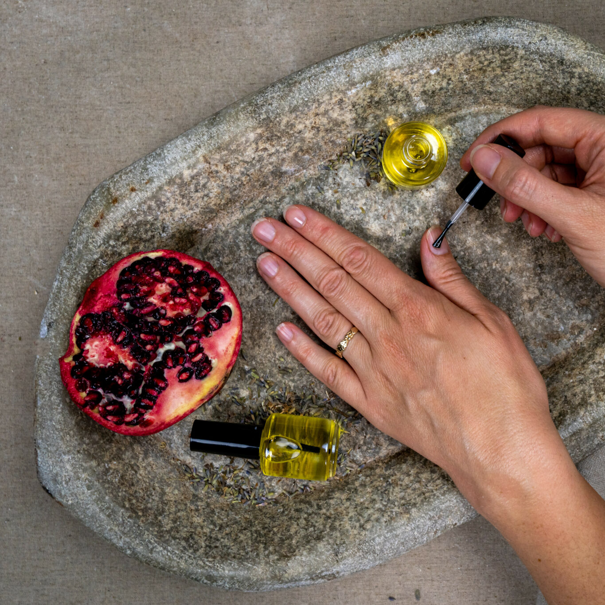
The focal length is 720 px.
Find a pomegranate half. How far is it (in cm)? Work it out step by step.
Position in the image: (151, 341)
Endpoints: (91, 417), (211, 265)
Apparent size = √((211 - 91)² + (417 - 265)²) = 194 px
Physical size ≈ 9.0 cm
Distance = focal length · physical size / apparent size = 720 · 9.0 / 194 = 33.4 cm
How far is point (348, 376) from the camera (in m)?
0.347
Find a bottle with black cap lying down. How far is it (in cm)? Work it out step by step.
Position in the image: (275, 444)
Endpoints: (190, 435), (337, 450)
Apparent size = √((337 - 190)² + (450 - 435)²) = 148 px
Physical size ≈ 7.0 cm
Distance = focal length · physical size / apparent size = 720 · 7.0 / 148 = 34.1 cm
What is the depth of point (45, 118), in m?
0.393
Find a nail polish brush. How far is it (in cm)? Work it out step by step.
Position in the image: (477, 188)
Endpoints: (433, 247), (513, 139)
Apparent size = √((513 - 433)² + (247 - 139)²) = 134 px
Physical size ≈ 6.3 cm
Distance = focal length · physical size / apparent size = 720 · 6.3 / 134 = 33.9 cm
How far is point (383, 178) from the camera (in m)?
0.372
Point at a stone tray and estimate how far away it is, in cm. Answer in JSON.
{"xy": [267, 381], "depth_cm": 36.6}
